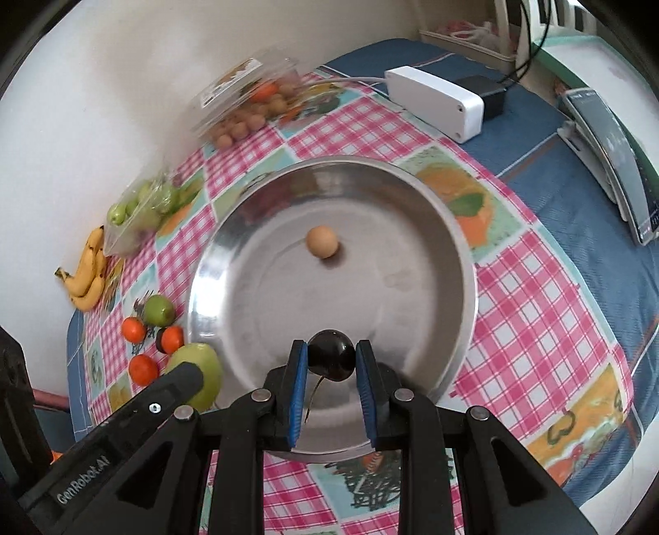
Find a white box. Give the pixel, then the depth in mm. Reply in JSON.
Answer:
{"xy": [434, 101], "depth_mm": 183}

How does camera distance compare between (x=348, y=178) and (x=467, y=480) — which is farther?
(x=348, y=178)

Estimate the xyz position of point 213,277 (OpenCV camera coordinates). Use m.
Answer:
(-0.112, -0.005, 0.229)

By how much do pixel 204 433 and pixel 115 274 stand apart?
52.2 centimetres

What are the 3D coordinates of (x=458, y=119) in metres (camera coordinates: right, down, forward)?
(0.120, -0.151, 0.175)

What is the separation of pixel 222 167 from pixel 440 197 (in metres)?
0.296

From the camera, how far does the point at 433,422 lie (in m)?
0.065

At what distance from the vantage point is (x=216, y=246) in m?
0.228

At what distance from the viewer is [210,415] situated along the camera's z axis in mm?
72

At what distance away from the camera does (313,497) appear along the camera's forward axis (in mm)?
147

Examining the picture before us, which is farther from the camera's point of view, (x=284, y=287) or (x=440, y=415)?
(x=284, y=287)

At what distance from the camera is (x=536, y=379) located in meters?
0.120

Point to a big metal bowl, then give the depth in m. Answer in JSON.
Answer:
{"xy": [412, 197], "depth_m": 0.168}

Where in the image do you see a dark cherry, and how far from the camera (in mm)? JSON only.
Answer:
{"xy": [331, 360], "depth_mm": 118}

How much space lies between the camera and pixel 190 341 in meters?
0.198

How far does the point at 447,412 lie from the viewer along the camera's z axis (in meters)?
0.075

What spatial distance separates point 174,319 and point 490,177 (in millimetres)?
364

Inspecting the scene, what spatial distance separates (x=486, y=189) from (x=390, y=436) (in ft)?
0.664

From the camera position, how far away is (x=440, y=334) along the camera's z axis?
145 mm

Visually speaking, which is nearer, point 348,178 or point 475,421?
point 475,421

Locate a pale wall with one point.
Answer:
[103,61]

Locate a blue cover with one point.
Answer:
(577, 214)
